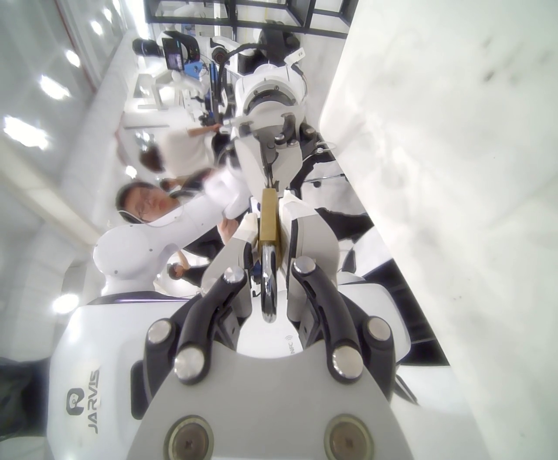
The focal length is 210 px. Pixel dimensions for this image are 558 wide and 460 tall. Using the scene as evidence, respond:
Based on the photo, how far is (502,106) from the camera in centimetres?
17.8

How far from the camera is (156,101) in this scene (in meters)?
4.50

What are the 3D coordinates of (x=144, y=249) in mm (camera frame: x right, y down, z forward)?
(-273, 54, 419)

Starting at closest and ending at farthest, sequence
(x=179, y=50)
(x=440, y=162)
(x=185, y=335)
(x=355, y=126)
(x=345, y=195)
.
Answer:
1. (x=185, y=335)
2. (x=440, y=162)
3. (x=355, y=126)
4. (x=345, y=195)
5. (x=179, y=50)

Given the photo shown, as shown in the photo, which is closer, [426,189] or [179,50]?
[426,189]

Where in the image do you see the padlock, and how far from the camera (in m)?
(268,213), 0.104 m

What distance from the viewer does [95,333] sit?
0.29 m

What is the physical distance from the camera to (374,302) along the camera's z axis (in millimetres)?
409

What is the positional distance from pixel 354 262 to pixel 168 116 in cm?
549.3

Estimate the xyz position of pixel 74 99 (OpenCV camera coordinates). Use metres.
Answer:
(-3.901, -2.365, 3.639)

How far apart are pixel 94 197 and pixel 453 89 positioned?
5.36 m

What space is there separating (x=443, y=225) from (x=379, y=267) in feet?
1.63

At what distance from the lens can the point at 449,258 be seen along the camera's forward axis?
0.25 meters

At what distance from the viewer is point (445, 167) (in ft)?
0.80

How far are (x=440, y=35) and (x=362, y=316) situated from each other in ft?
1.07

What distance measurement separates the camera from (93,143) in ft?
13.00

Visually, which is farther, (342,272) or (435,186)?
(342,272)

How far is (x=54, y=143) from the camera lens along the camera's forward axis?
3387 millimetres
